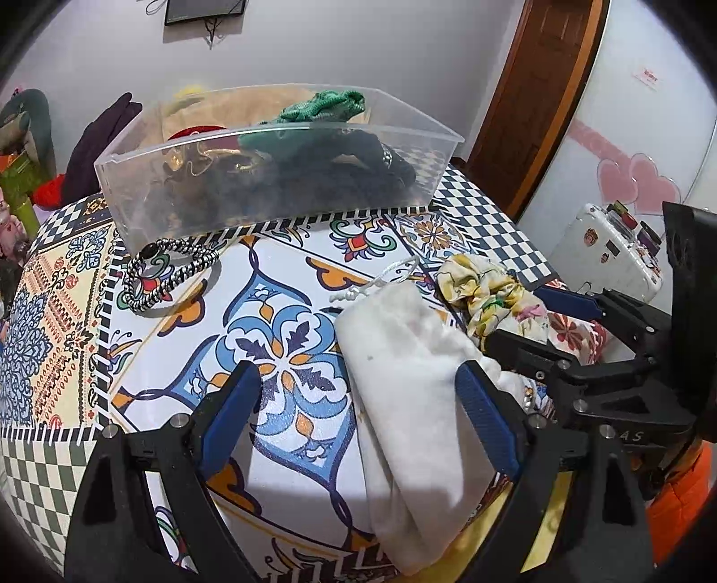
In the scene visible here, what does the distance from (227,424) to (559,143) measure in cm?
148.6

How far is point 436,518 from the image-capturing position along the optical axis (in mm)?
79

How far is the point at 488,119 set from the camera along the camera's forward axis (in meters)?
1.775

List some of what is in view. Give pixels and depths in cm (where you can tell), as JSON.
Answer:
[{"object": "pouch", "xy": [403, 359], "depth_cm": 11.1}, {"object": "cord ring", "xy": [166, 273]}, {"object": "see-through box", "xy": [269, 179]}, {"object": "table cloth", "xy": [287, 340], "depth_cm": 13.4}]

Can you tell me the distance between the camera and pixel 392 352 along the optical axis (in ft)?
0.370

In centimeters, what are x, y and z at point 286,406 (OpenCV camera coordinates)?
(-3.3, 5.2, 11.3)

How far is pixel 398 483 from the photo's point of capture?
88 millimetres

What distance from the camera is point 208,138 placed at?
0.116m

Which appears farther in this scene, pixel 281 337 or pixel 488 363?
pixel 281 337

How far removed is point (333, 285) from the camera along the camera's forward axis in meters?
0.161

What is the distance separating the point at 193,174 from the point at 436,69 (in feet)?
6.662

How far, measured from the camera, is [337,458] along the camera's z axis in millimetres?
103

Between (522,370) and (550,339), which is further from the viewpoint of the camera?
(550,339)

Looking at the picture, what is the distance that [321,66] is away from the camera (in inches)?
45.69

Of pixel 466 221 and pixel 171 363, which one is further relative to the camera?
pixel 466 221

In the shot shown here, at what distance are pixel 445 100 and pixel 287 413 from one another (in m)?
2.229

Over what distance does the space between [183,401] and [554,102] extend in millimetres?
2231

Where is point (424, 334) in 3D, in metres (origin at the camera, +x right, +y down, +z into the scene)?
(0.029, 0.020, 0.118)
